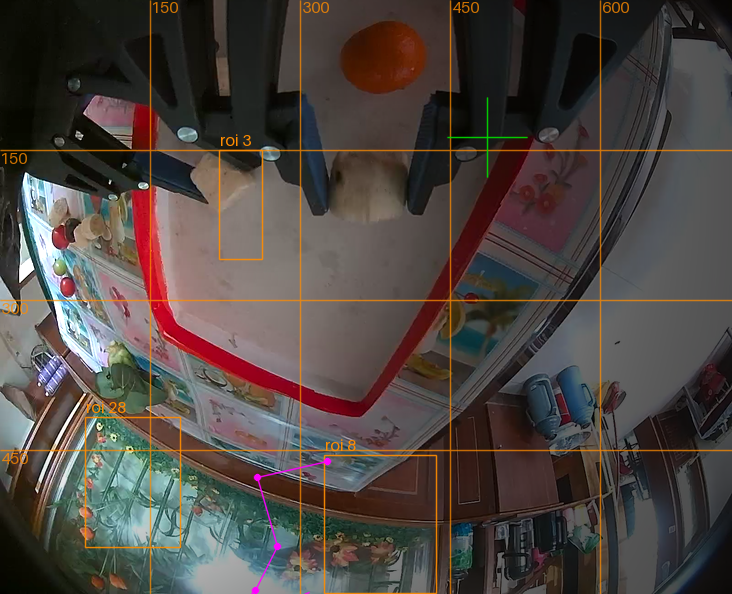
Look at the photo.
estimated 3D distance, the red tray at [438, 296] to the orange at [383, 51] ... 12.1 centimetres.
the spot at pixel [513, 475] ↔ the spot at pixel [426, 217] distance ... 138.7 centimetres.
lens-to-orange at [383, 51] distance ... 7.8 centimetres.
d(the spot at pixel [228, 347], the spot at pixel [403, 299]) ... 16.3 centimetres.
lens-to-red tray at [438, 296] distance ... 14.9 centimetres.
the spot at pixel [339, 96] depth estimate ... 11.6 centimetres.
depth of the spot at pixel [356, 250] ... 16.2 centimetres.
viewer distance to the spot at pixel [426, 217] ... 14.4 centimetres.
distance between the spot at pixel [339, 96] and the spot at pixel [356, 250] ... 8.7 centimetres.
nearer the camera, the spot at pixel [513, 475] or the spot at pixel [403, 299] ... The spot at pixel [403, 299].
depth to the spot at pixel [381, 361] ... 20.0 centimetres.
